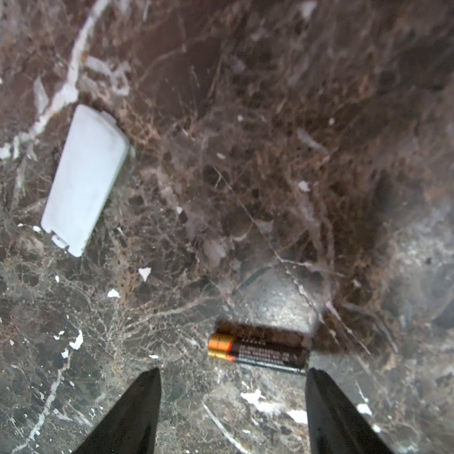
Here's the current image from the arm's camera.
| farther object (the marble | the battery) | The battery |
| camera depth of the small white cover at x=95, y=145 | 0.101 metres |
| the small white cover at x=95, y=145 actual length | 0.063 metres |
